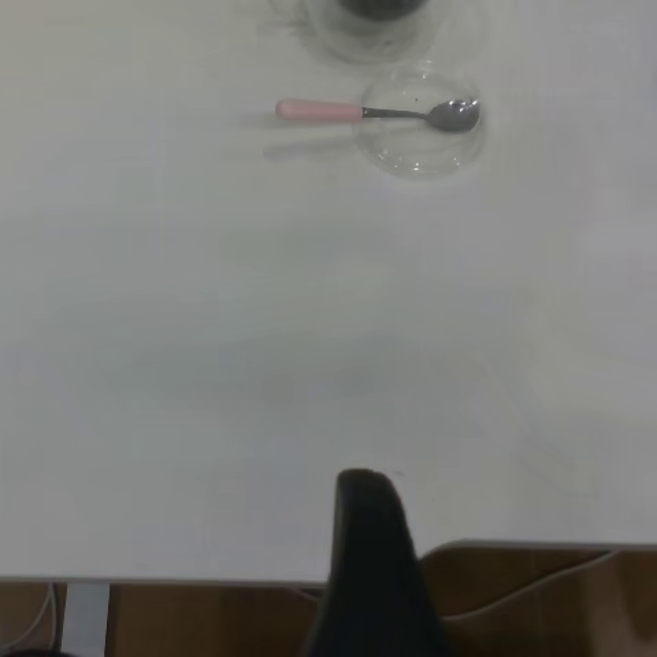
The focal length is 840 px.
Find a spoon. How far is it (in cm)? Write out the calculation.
Location: (455, 115)
Opposite edges: (277, 115), (478, 115)
Apparent span = 478 - 277 = 201 px
Real span ≈ 14.1 cm
Depth = focal length × real span / apparent span = 840 × 14.1 / 201 = 58.9 cm
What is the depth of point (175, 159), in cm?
56.7
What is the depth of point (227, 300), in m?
0.520
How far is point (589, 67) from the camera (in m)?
0.601
